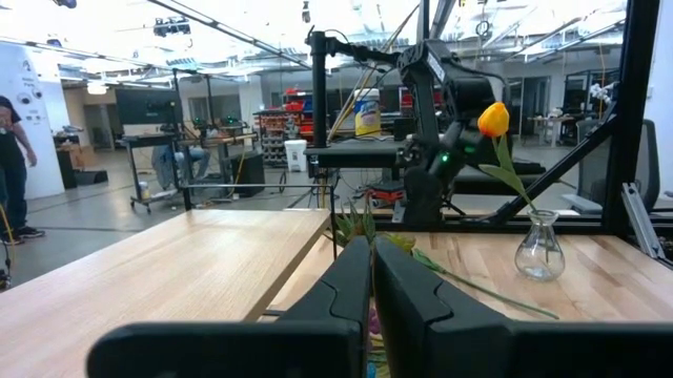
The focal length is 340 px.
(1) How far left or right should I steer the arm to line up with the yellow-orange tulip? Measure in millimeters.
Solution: right 202
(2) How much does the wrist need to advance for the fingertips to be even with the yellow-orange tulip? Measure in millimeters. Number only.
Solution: 376
